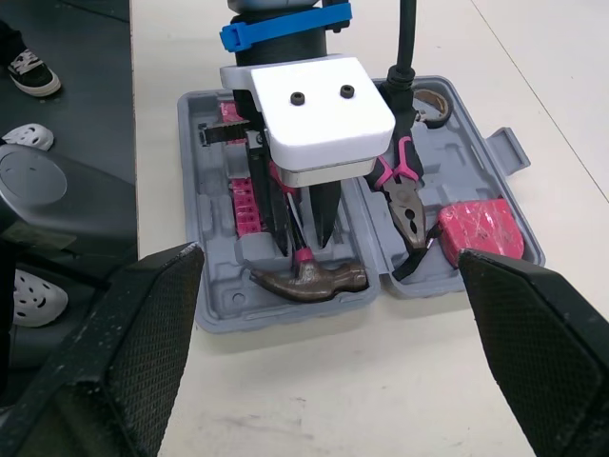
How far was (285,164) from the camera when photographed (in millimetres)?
141

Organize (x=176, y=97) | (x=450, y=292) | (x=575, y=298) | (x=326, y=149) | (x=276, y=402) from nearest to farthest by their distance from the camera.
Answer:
(x=575, y=298)
(x=326, y=149)
(x=276, y=402)
(x=450, y=292)
(x=176, y=97)

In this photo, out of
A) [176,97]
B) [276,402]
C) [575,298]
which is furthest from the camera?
[176,97]

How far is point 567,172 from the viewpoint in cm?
33.9

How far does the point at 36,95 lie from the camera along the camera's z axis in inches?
46.10

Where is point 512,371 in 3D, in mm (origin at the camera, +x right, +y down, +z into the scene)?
(43, 30, 77)

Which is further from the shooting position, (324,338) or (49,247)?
(49,247)

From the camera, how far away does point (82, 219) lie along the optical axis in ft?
1.22

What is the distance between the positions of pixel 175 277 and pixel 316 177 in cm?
8.3

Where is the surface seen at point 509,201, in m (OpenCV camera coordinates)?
(0.160, -0.023, 0.292)

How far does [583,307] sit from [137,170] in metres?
0.30

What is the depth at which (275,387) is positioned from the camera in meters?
0.23

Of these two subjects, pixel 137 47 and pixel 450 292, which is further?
pixel 137 47

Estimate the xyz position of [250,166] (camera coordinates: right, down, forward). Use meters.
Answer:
(-0.035, -0.040, 0.233)

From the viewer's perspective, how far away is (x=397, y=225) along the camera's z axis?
276mm

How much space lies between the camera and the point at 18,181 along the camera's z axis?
0.33 metres

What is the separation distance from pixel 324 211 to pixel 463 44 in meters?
0.31

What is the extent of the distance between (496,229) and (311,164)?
0.19 meters

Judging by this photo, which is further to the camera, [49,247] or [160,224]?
[49,247]

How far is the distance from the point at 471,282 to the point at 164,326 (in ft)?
0.24

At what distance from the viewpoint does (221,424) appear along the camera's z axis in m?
0.22

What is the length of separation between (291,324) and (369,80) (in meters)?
0.16

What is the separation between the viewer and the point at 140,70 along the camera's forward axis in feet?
1.14
